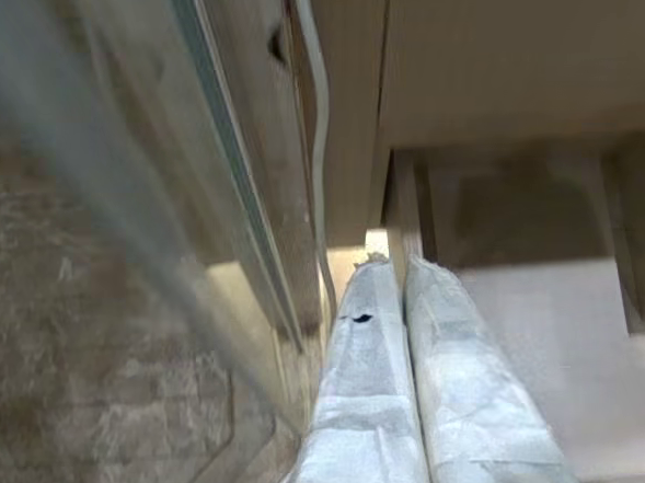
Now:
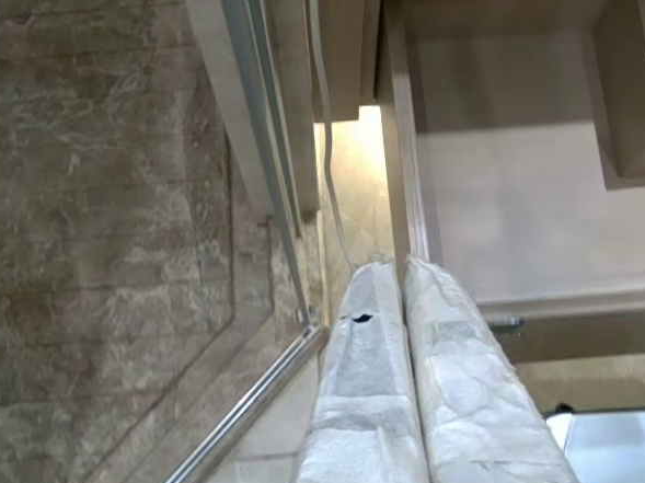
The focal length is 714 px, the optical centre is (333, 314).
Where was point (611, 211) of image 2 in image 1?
[635, 358]
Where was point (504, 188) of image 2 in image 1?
[520, 333]
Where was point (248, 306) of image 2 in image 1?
[248, 424]
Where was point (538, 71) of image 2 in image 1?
[557, 201]
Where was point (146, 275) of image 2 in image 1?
[141, 390]
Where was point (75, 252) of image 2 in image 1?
[66, 364]
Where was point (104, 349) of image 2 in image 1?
[97, 471]
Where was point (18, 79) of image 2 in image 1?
[7, 174]
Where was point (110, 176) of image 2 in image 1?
[103, 281]
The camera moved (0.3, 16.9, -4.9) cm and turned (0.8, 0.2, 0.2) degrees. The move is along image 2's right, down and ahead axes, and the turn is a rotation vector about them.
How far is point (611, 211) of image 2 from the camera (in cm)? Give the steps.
Match in image 1: (635, 358)
Lens distortion: small
With the camera's turn undone = (635, 358) rotated by (-0.8, -0.2, -0.2) degrees = (633, 367)
Parallax in y = 367 − 211 = 156 px
Pixels from centre = 367 − 314 = 53 px
Depth = (focal length × move down − pixels from centre × move ahead) / parallax = (714 × 16.9 − 53 × (-4.9)) / 156 = (12066.6 − (-259.7)) / 156 = 12326.3 / 156 = 79.0 cm
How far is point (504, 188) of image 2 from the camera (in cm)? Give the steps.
Match in image 1: (520, 333)
Lens distortion: small
With the camera's turn undone = (520, 333) rotated by (-0.8, -0.2, -0.2) degrees = (518, 342)
Parallax in y = 342 − 188 = 154 px
Pixels from centre = 342 − 314 = 28 px
Depth = (focal length × move down − pixels from centre × move ahead) / parallax = (714 × 16.9 − 28 × (-4.9)) / 154 = (12066.6 − (-137.2)) / 154 = 12203.8 / 154 = 79.2 cm
